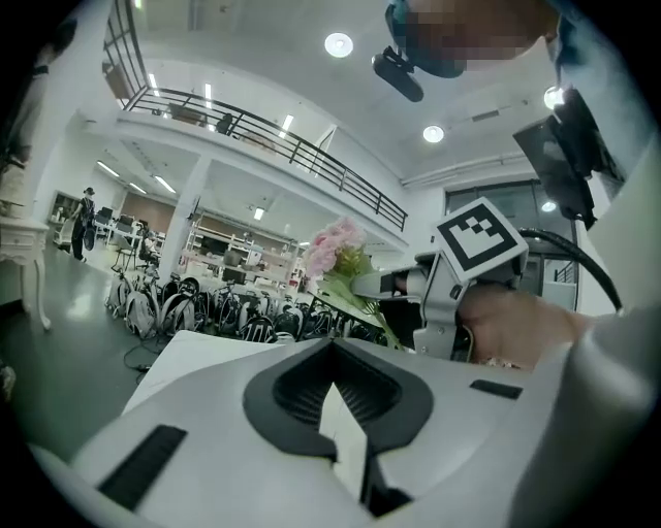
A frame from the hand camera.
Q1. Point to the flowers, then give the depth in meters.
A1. column 336, row 253, 0.21 m

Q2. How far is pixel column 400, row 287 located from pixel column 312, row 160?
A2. 3.83 m

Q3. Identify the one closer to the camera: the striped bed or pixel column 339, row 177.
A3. Not in view

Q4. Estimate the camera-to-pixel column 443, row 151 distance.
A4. 3.36 m

